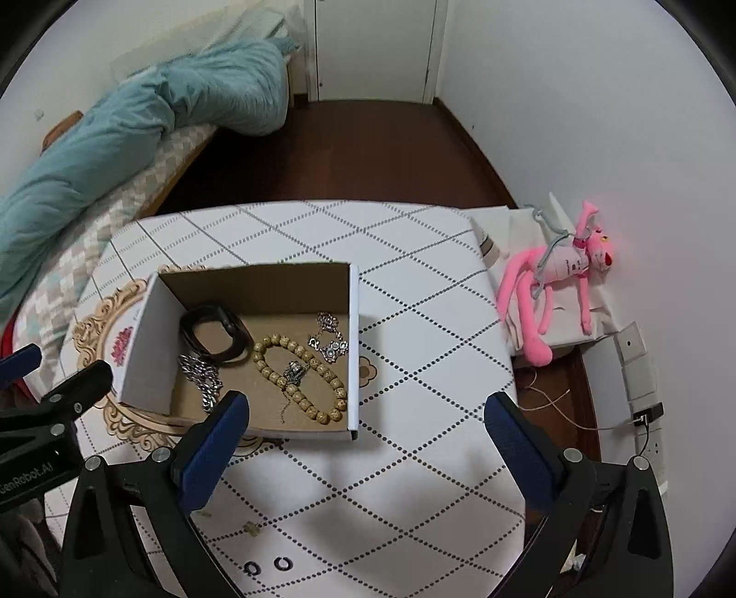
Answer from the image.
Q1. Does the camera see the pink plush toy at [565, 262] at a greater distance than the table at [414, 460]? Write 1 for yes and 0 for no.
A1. 1

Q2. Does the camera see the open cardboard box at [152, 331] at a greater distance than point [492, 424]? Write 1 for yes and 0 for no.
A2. 1

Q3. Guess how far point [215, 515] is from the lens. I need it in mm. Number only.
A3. 166

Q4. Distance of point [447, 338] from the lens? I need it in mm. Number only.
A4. 258

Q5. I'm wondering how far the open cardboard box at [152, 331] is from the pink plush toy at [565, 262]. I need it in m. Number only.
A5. 0.768

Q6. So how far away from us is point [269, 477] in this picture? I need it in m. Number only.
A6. 0.190

